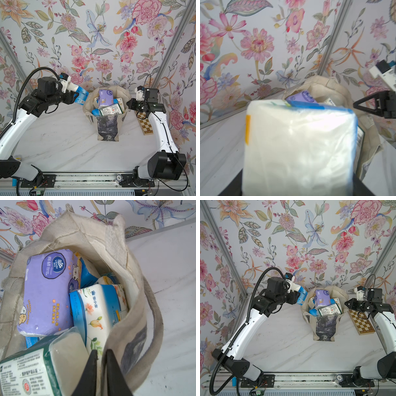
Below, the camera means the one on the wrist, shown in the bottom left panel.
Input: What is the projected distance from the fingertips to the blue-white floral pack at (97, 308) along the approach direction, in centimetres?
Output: 6.3
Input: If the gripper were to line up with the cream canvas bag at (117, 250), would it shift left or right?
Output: right
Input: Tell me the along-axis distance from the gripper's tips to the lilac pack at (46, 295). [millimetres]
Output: 96
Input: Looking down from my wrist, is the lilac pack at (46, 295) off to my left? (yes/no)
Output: Yes.
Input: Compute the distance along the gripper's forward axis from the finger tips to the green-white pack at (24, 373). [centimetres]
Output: 1.6
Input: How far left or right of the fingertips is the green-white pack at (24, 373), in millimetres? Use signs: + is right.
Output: -94
